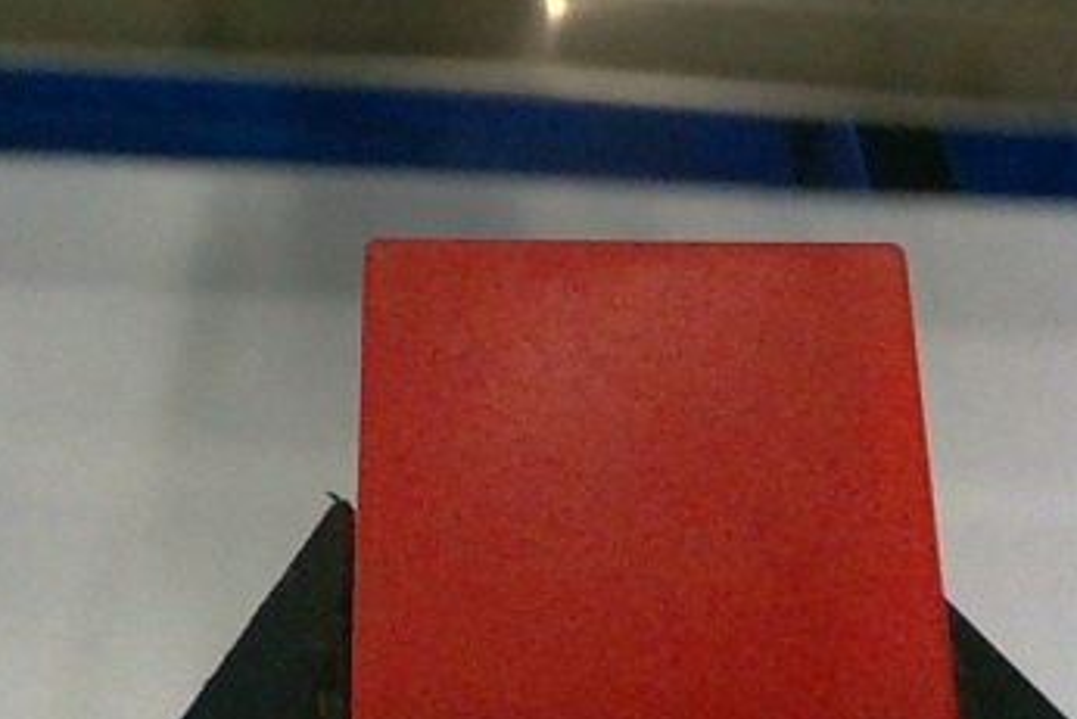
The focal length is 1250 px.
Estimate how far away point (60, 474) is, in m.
0.264
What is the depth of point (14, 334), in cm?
28.4
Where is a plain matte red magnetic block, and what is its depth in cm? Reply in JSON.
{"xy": [652, 599], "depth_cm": 7.5}
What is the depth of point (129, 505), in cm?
26.1
